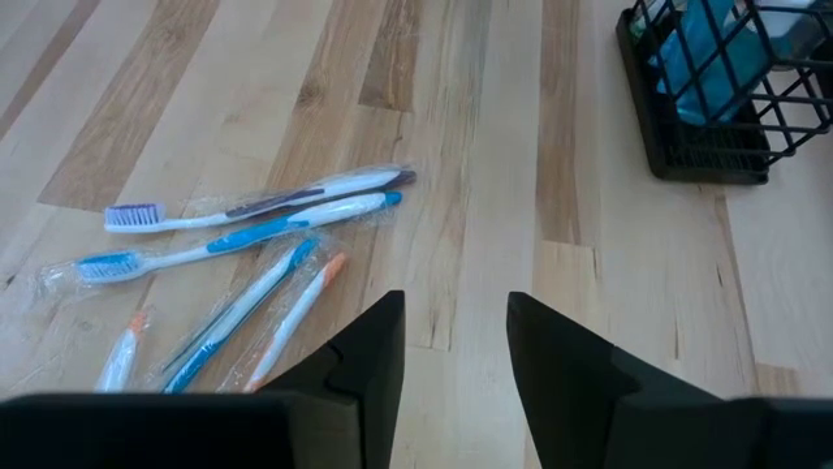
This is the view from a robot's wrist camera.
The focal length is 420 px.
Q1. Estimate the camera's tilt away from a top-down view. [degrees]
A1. About 25 deg.

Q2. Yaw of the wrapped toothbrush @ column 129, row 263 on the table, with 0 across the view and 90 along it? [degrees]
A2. About 19 deg.

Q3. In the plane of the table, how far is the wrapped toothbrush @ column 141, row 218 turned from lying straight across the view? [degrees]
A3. About 16 deg.

